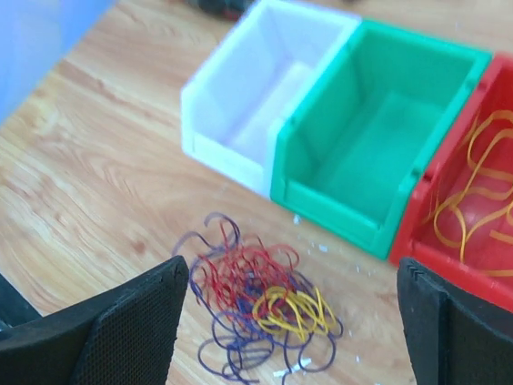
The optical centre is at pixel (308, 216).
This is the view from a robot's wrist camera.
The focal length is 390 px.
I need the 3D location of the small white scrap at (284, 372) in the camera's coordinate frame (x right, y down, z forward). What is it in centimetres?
(-2.0, 13.1, 32.6)
